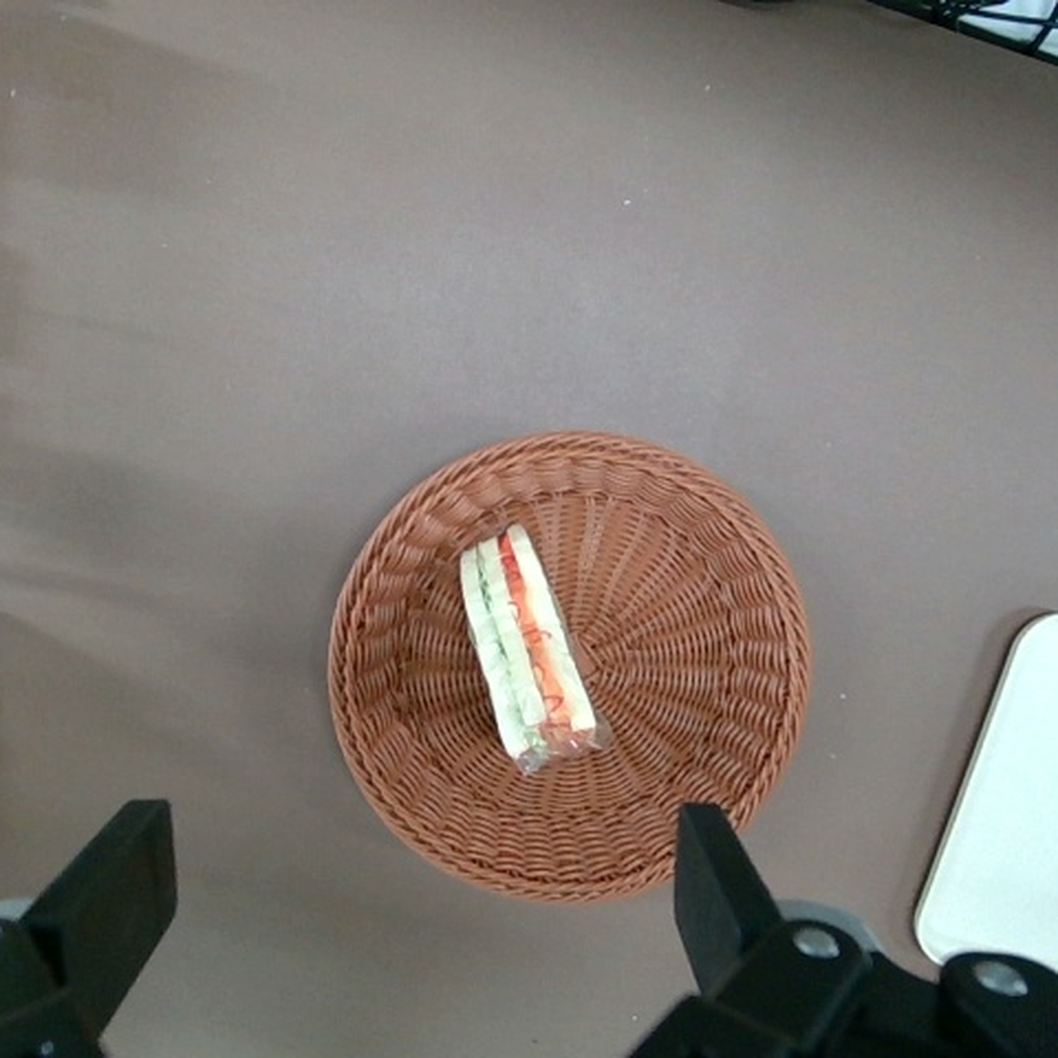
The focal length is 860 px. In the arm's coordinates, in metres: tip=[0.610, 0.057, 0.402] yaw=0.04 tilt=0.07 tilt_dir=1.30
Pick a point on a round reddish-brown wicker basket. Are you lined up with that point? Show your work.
Round reddish-brown wicker basket: at (710, 552)
Spot straight below the gripper: (460, 563)
Gap right in the picture ≈ 0.159 m
Gap up in the picture ≈ 0.005 m
Picture right, in the arm's axes = (cos(yaw), sin(yaw)) = (cos(0.04), sin(0.04)) = (0.999, 0.040)
Picture up, in the arm's axes = (-sin(yaw), cos(yaw)) = (-0.040, 0.999)
Move = gap right × picture right + gap up × picture up = 0.159 × (0.999, 0.040) + 0.005 × (-0.040, 0.999) = (0.159, 0.011) m
Goal = tip + move = (0.610, 0.057) + (0.159, 0.011) = (0.769, 0.068) m
Distance to move = √(0.159² + 0.011²) = 0.159 m
Lined up (within 0.02 m)? 0.159 ≥ 0.02, so no
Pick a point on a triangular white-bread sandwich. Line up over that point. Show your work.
Triangular white-bread sandwich: at (530, 651)
Spot straight below the gripper: (460, 563)
Gap right in the picture ≈ 0.038 m
Gap up in the picture ≈ -0.041 m
Picture right, in the arm's axes = (cos(yaw), sin(yaw)) = (cos(0.04), sin(0.04)) = (0.999, 0.040)
Picture up, in the arm's axes = (-sin(yaw), cos(yaw)) = (-0.040, 0.999)
Move = gap right × picture right + gap up × picture up = 0.038 × (0.999, 0.040) + (-0.041) × (-0.040, 0.999) = (0.040, -0.039) m
Goal = tip + move = (0.610, 0.057) + (0.040, -0.039) = (0.650, 0.018) m
Distance to move = √(0.040² + (-0.039)²) = 0.056 m
Lined up to begin with (within 0.02 m)? 0.056 ≥ 0.02, so no
